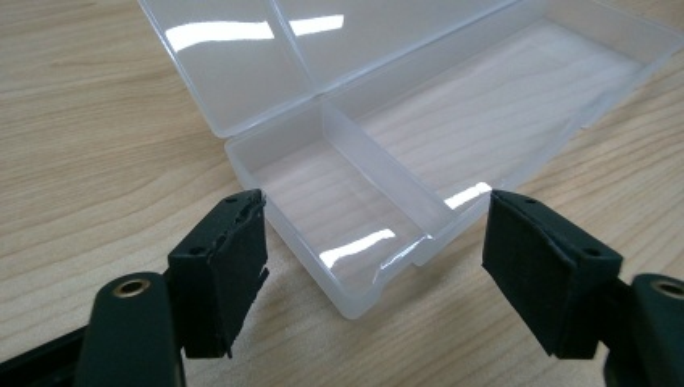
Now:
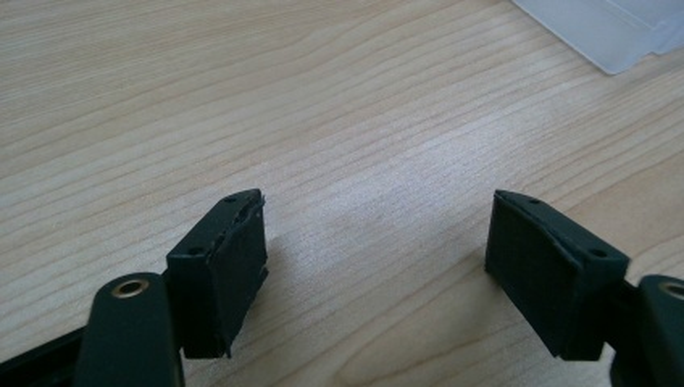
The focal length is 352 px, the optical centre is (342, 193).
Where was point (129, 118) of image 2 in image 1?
out of view
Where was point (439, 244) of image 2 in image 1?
out of view
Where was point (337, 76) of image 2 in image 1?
[173, 240]
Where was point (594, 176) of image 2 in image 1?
out of view
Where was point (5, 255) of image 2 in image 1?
out of view
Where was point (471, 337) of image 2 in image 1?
out of view
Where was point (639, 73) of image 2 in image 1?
hidden
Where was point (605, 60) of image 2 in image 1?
hidden
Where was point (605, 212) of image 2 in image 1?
out of view
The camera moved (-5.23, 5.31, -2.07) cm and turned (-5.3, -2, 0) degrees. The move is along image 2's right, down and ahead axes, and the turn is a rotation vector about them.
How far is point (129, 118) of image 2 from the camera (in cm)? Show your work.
Same point in image 1: out of view, so can't triangulate
Depth by eye ≈ 13.3 cm
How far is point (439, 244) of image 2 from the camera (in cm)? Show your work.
Same point in image 1: out of view, so can't triangulate
Depth by eye ≈ 10.8 cm
